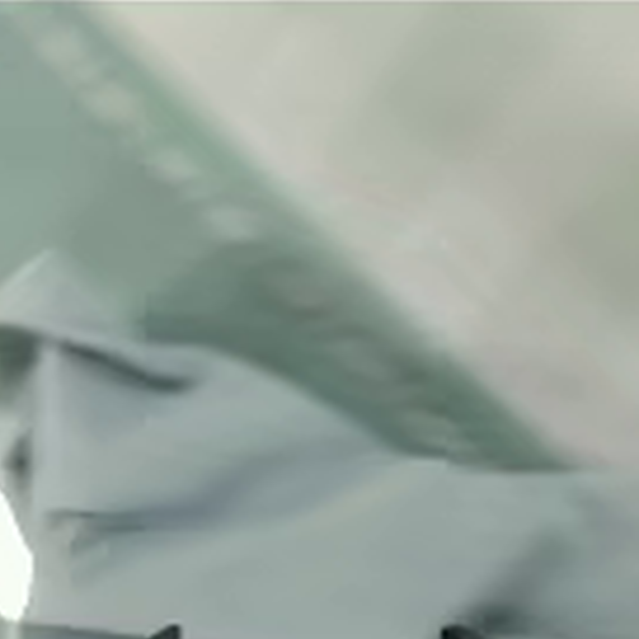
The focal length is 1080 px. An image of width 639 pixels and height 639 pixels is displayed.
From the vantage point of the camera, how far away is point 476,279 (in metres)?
0.319

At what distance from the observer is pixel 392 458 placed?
32.6 cm

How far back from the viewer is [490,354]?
1.033ft

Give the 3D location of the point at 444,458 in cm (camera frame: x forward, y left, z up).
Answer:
(31.9, -3.7, -4.1)

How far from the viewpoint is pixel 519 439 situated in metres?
0.308

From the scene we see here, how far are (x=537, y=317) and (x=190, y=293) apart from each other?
0.394 ft

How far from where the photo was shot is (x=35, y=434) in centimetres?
38.3

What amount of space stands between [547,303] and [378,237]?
57 mm

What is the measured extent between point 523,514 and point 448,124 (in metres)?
0.116

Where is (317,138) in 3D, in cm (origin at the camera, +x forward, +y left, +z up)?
(34.7, 0.1, 5.6)

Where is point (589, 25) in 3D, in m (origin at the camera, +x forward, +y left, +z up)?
(0.308, -0.074, 0.079)

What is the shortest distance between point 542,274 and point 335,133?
81 mm

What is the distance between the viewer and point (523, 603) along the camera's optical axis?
0.990 feet

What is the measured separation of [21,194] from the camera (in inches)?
16.00

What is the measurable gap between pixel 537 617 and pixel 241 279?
0.469 feet

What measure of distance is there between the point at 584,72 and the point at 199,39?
132mm

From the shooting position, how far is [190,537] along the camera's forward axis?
35.4cm

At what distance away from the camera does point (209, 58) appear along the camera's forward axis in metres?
0.369
